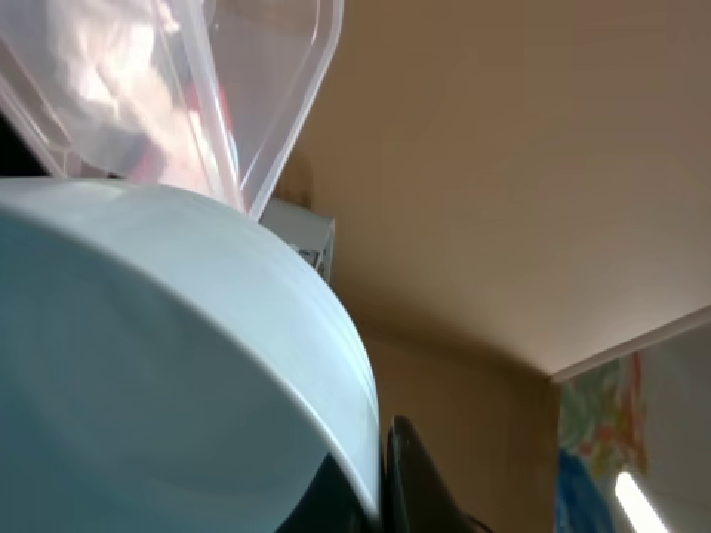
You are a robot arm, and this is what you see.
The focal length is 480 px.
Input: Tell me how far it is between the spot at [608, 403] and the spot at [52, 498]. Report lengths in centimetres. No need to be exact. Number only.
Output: 282
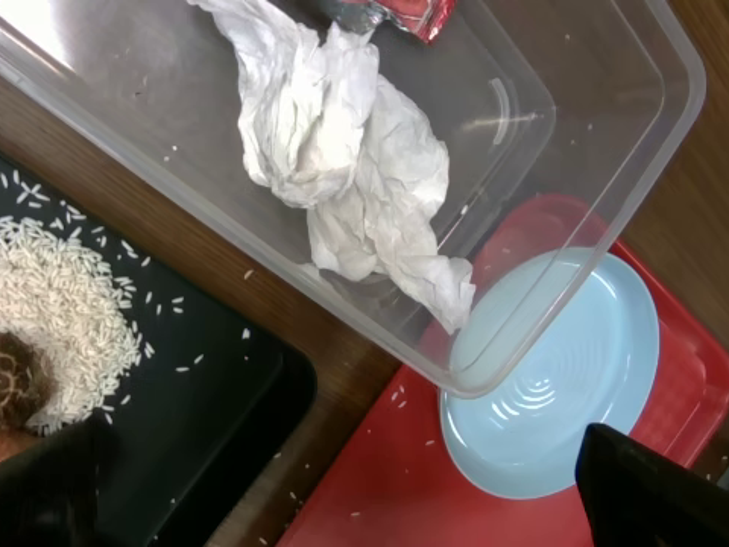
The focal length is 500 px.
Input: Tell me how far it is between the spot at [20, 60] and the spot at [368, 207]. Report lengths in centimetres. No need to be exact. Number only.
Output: 17
